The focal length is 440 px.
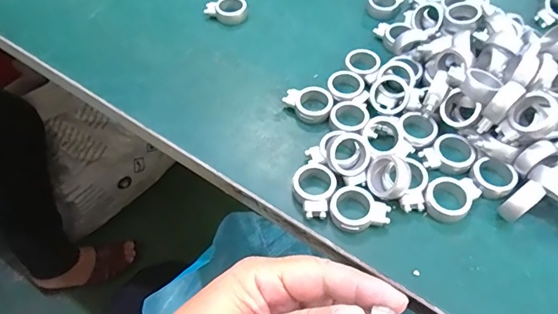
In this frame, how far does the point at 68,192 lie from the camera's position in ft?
2.830

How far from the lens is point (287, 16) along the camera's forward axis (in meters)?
0.364

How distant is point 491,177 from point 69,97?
793 millimetres

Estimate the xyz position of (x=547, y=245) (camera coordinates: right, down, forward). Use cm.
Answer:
(15.0, 5.0, 24.0)

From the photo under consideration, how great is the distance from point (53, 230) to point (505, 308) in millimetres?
956

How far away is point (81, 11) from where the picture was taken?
37.3cm

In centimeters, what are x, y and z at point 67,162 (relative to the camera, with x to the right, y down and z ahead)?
(-40.5, 1.1, 84.6)

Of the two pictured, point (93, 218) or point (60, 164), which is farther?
point (93, 218)

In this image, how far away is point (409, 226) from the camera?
24.9 centimetres

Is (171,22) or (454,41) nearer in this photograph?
(454,41)

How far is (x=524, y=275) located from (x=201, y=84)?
9.35 inches

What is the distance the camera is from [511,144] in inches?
10.17

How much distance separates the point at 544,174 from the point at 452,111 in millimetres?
70

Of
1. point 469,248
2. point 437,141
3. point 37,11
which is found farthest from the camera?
point 37,11

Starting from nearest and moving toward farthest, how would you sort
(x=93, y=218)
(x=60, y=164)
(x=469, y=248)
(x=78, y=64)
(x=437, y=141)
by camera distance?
(x=469, y=248) → (x=437, y=141) → (x=78, y=64) → (x=60, y=164) → (x=93, y=218)

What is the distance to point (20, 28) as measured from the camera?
1.207 ft

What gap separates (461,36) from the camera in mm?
296

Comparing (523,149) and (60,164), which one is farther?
(60,164)

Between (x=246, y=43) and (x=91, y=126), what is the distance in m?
0.650

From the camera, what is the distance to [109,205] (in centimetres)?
95.4

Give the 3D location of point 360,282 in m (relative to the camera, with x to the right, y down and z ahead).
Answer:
(0.038, 0.058, 0.200)

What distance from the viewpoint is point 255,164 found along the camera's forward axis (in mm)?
279

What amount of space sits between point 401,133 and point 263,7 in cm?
17.3
